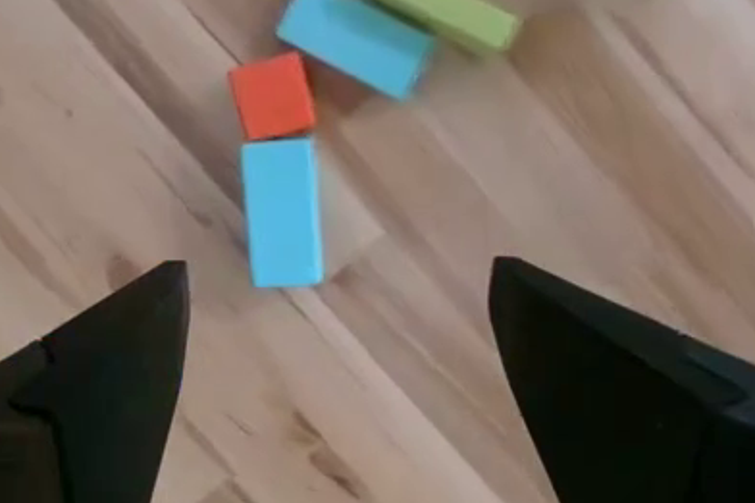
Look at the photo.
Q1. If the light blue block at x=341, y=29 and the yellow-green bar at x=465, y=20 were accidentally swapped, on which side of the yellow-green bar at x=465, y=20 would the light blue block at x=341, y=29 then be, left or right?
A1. right

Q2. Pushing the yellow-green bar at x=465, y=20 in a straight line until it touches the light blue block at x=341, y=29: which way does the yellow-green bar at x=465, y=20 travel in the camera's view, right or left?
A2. left

